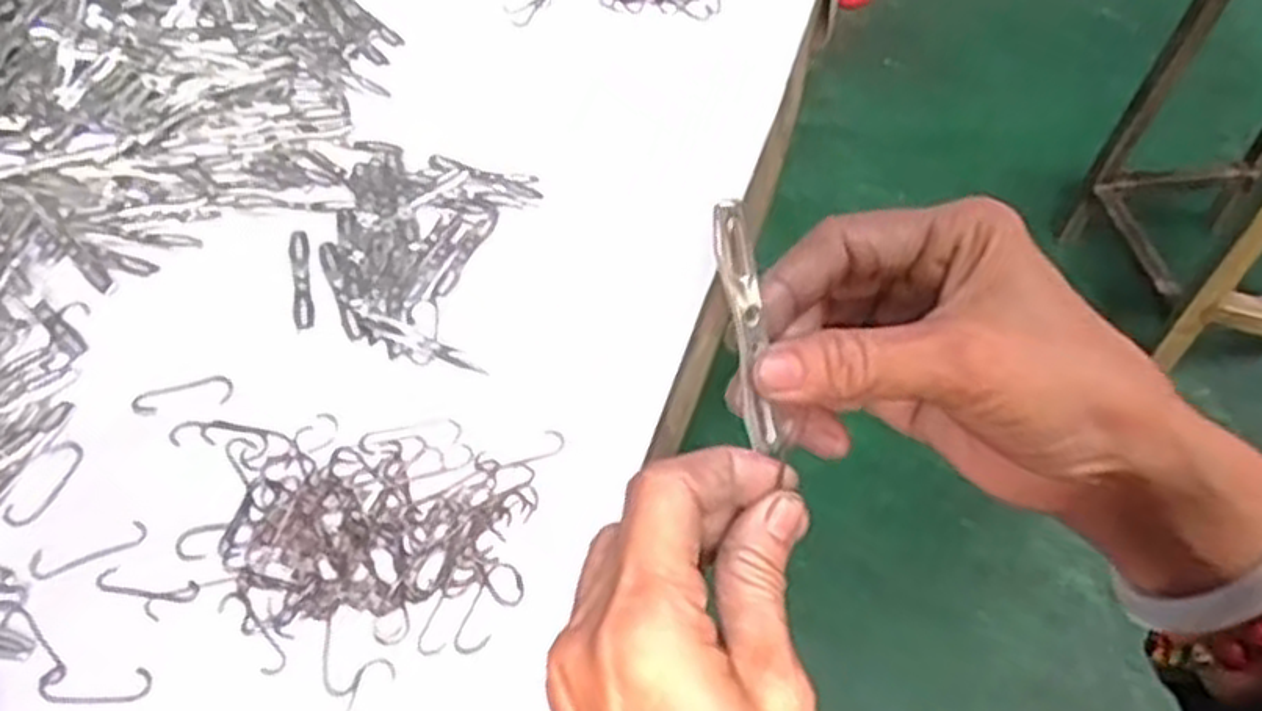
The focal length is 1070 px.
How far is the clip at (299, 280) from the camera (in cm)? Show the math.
Endpoints: (297, 230), (304, 330)
True size ≈ 5.2 cm
Apparent size = √((304 − 297)² + (330 − 230)²) = 100 px
Distance = focal length × true size ÷ apparent size = 1070 × 5.2 ÷ 100 = 55.6 cm
